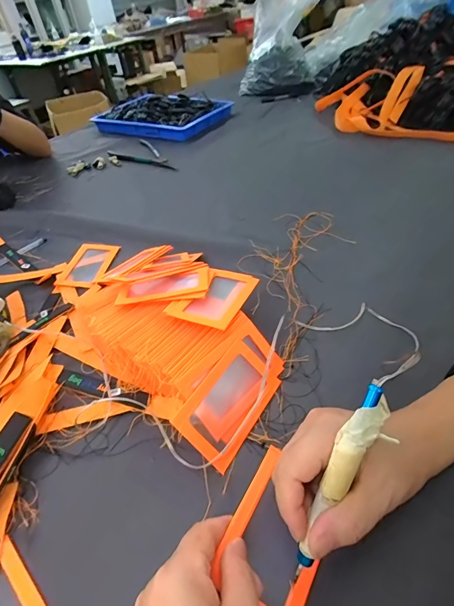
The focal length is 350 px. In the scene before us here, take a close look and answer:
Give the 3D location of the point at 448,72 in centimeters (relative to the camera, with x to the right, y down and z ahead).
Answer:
(51.1, -53.3, 79.8)

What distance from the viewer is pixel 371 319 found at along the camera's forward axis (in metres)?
0.399

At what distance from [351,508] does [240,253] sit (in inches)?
14.85

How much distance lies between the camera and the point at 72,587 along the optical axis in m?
0.245

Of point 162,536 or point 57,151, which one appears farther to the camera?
point 57,151

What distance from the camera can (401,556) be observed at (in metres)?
0.237

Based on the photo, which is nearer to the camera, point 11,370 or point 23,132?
point 11,370

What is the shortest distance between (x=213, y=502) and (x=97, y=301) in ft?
0.801

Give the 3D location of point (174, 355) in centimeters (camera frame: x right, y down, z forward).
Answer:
(-5.0, 5.0, 32.7)

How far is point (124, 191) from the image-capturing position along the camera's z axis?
735mm

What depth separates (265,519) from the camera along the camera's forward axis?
0.255 metres

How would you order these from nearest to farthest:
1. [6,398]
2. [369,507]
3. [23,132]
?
[369,507], [6,398], [23,132]

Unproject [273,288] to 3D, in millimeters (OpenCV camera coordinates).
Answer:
(63, -19, 460)

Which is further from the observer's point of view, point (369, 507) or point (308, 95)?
point (308, 95)

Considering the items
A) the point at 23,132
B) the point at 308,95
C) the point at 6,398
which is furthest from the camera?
the point at 308,95

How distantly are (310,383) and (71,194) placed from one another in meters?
0.642

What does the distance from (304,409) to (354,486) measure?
0.363ft

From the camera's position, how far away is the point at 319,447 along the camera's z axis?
0.223m

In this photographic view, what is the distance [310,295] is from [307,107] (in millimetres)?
850

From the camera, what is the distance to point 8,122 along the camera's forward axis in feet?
2.494

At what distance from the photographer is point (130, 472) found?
300mm

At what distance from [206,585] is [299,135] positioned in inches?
38.66

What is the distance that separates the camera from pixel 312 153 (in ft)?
3.022
